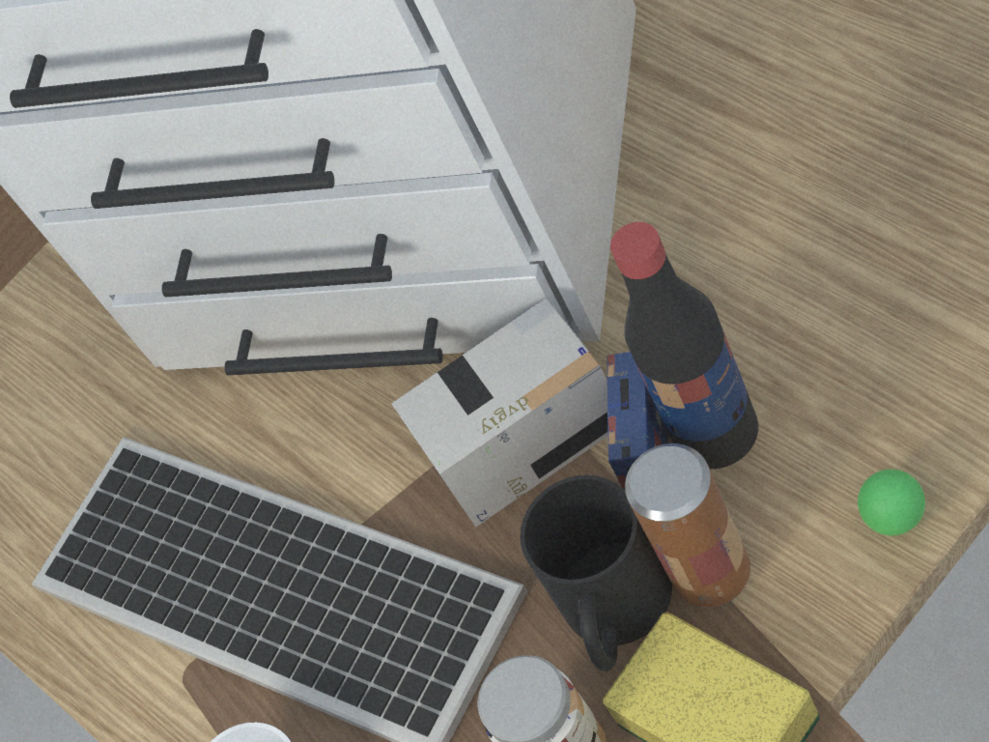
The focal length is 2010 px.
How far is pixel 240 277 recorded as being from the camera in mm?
1360

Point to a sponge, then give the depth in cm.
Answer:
(705,692), 124.2 cm

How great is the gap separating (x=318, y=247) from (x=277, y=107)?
0.154 meters

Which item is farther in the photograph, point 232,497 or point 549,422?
point 232,497

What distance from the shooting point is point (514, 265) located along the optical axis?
1359 mm

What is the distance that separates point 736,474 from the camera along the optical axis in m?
1.362

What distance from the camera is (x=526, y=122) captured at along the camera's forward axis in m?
1.311

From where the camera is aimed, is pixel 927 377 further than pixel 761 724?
Yes

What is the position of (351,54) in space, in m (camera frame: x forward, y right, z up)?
(1.184, -0.084, 0.186)

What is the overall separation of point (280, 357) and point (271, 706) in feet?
0.823

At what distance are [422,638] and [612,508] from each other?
0.524ft

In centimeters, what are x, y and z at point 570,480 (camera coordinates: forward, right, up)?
(128.4, 4.8, -7.0)

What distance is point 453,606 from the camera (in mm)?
1355

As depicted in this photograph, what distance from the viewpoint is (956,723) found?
6.860 ft

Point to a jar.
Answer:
(534, 704)

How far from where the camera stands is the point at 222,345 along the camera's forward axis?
4.924 ft

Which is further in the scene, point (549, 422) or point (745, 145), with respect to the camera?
point (745, 145)

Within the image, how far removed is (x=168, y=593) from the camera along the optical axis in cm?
143.0

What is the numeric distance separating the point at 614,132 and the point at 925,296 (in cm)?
27.8
